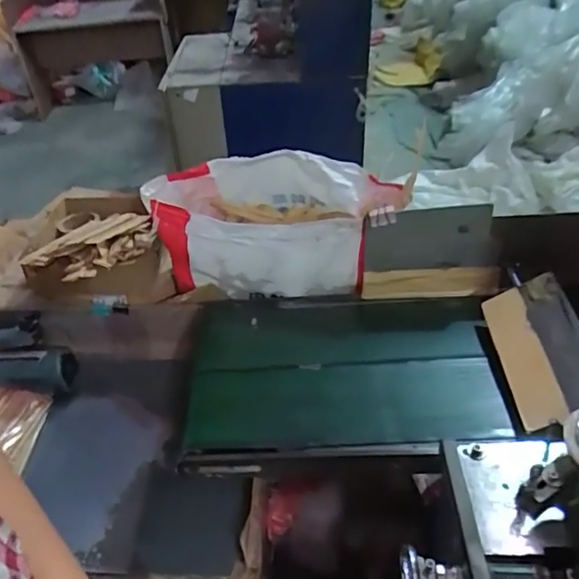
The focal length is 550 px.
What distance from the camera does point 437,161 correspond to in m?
2.368

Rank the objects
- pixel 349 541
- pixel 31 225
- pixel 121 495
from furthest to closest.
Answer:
pixel 31 225 > pixel 349 541 > pixel 121 495

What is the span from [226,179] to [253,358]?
430mm

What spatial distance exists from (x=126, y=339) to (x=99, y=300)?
104 millimetres

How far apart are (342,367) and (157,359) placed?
43.5 centimetres

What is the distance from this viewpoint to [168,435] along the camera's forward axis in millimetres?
992

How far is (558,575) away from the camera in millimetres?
597

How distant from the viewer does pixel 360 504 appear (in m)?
1.015

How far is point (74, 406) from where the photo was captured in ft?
3.369

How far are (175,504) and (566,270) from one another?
29.15 inches

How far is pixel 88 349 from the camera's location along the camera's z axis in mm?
1116

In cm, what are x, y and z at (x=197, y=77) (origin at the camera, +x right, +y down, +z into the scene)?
(-32.0, -73.8, 188.7)

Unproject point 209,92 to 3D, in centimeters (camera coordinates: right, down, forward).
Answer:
(-25.6, -62.7, 173.1)

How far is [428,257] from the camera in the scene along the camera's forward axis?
940 mm

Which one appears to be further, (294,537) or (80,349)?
(80,349)

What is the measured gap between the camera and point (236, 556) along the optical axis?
30.86 inches

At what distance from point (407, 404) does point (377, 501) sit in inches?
11.47

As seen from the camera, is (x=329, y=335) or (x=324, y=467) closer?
(x=324, y=467)

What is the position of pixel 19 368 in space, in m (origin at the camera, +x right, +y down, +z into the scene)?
(-0.511, 0.150, 1.007)

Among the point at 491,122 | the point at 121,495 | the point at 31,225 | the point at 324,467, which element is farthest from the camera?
the point at 491,122

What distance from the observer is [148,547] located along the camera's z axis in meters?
0.781

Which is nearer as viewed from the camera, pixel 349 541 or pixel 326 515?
pixel 326 515

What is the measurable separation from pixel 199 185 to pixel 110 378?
0.426m
